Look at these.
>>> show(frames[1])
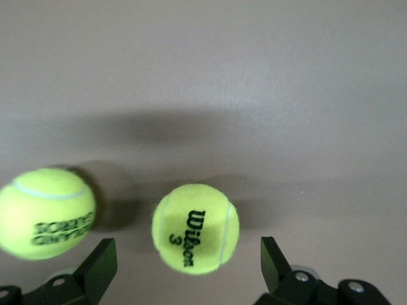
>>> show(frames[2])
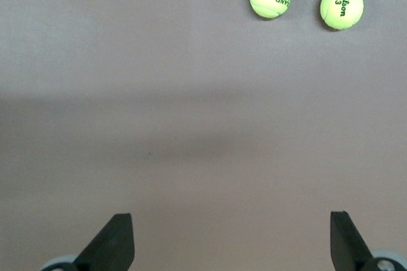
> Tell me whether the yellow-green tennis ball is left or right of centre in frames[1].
left
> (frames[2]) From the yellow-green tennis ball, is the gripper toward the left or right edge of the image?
left
